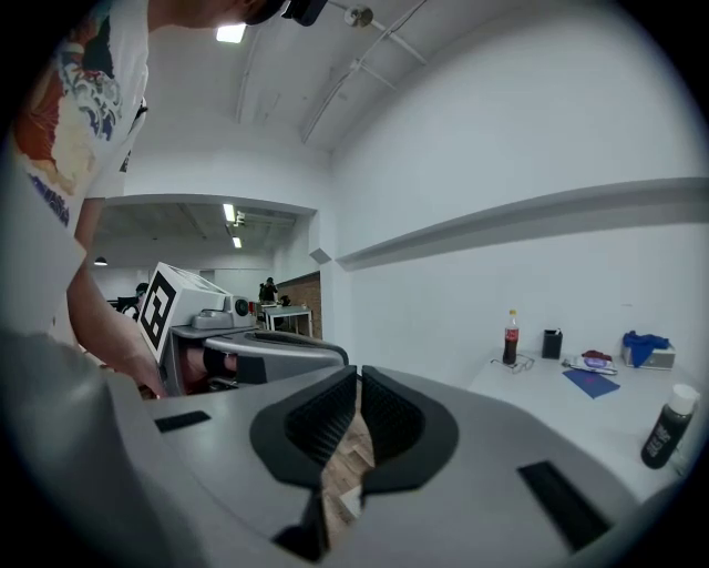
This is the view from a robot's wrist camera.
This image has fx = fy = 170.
Please report the distance between the lens and pixel (465, 305).
(A) 0.95 m (B) 1.81 m (C) 0.50 m
(A)
Find out if pixel (304, 264) is farther than 1 m from the camera
(A) No (B) Yes
(B)
depth of pixel (228, 264)
(A) 2.65 m (B) 1.33 m (C) 5.28 m (D) 10.50 m
(C)
In this picture, how far from the camera is pixel (273, 222)?
(A) 3.78 m (B) 6.78 m (C) 21.86 m (D) 12.17 m
(A)
